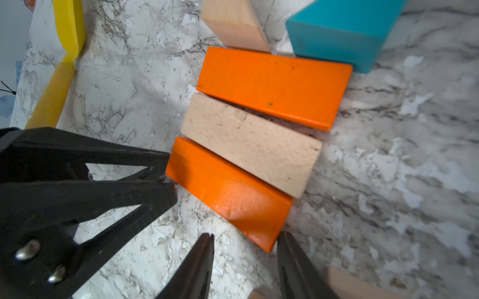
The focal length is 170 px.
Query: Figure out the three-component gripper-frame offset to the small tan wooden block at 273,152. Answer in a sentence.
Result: The three-part move needed to put the fingertips on the small tan wooden block at 273,152 is 0.017 metres to the right, 0.048 metres up and 0.014 metres forward.
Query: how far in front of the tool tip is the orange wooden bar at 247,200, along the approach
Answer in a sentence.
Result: The gripper's remaining advance to be level with the orange wooden bar at 247,200 is 0.006 metres.
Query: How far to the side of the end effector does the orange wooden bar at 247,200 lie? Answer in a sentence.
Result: Compared with the fingertips, the orange wooden bar at 247,200 sits off to the side by 0.003 metres to the right.
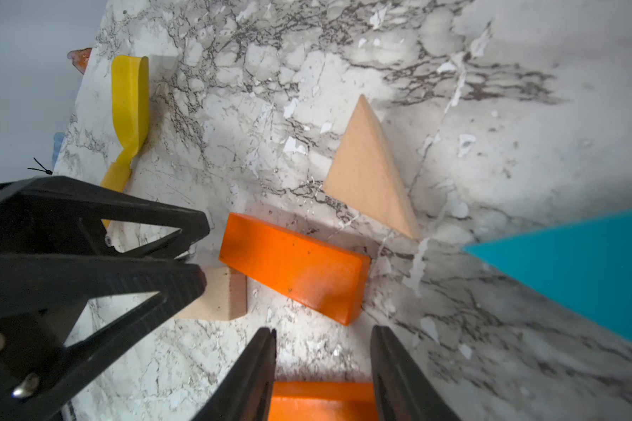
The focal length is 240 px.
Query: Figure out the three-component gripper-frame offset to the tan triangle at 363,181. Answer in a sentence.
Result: The three-part move needed to put the fingertips on the tan triangle at 363,181 is 0.017 metres to the right, 0.056 metres up and 0.022 metres forward.
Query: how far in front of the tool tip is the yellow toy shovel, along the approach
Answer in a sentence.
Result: The gripper's remaining advance to be level with the yellow toy shovel is 0.162 metres.
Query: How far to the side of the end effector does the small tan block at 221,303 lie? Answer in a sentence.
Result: Compared with the fingertips, the small tan block at 221,303 sits off to the side by 0.053 metres to the left.
